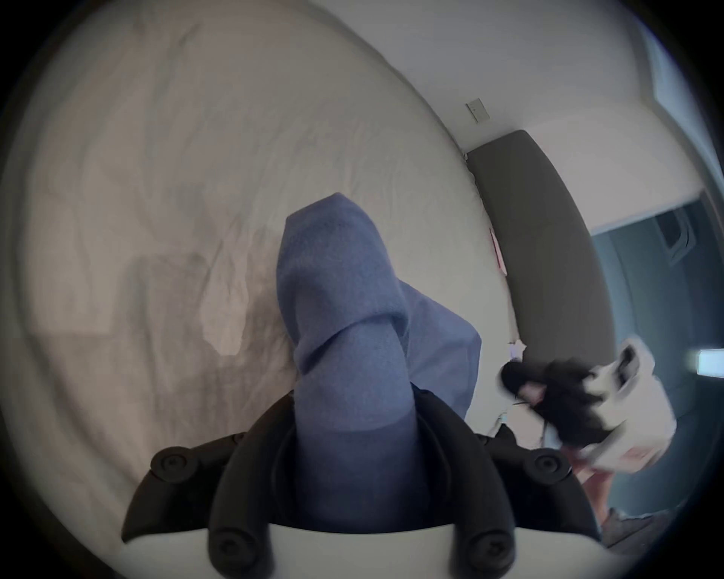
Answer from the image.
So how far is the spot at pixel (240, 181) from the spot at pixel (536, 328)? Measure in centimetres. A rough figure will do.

108 centimetres

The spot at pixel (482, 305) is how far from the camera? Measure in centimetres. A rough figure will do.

44 centimetres

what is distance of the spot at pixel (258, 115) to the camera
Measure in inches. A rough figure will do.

5 inches

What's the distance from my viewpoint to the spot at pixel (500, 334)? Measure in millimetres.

539 millimetres

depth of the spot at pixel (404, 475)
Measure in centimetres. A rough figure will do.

6 centimetres

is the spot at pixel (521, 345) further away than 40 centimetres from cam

yes

